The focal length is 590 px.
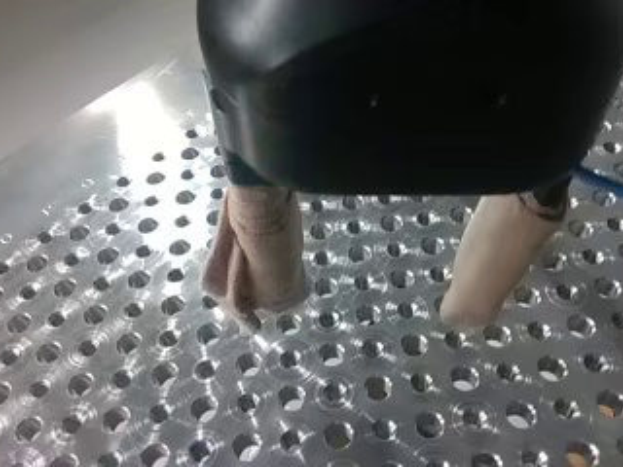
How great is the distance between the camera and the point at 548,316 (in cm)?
19.9

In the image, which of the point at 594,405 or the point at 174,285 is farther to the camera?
the point at 174,285

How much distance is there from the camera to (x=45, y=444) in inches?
7.60

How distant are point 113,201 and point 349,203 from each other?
0.336 ft

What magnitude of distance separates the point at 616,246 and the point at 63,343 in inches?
8.08

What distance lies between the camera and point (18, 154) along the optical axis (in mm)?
292

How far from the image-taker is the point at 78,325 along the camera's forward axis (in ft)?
0.729

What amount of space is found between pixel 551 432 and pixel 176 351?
127mm

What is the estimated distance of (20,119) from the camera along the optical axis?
12.31 inches

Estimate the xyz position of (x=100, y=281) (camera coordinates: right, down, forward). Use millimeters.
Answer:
(-82, 19, 235)

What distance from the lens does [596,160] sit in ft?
0.804

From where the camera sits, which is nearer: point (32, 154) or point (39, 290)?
point (39, 290)

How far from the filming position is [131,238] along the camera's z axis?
248 mm

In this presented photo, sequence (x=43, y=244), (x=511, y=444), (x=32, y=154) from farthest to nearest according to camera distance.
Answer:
(x=32, y=154) → (x=43, y=244) → (x=511, y=444)

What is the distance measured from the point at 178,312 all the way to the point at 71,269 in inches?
2.05

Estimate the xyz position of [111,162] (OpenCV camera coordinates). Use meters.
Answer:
(-0.092, -0.033, 0.281)

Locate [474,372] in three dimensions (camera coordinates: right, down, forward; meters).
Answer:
(0.053, 0.046, 0.189)

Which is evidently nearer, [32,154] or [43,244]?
[43,244]

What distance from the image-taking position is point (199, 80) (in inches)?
12.47

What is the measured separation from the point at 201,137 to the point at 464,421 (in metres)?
0.179

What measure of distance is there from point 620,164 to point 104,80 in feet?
0.852

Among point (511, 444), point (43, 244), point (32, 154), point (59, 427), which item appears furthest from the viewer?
point (32, 154)

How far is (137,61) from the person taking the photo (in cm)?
33.7
